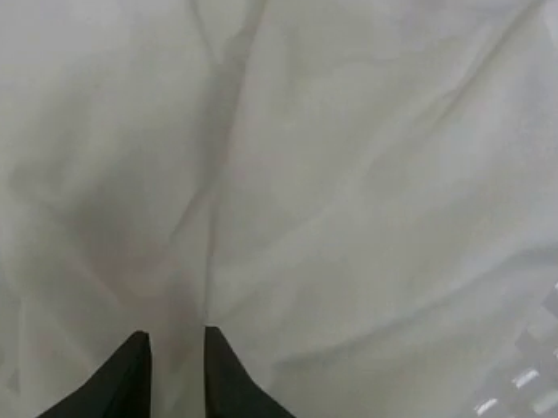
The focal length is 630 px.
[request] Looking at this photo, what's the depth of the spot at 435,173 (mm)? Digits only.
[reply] 145
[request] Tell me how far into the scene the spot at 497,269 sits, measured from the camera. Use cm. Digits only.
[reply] 14.4
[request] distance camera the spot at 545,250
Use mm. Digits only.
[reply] 144
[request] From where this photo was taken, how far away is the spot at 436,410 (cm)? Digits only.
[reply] 14.3
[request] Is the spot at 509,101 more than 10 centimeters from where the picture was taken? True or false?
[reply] true
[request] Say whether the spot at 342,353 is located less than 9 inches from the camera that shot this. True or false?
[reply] true
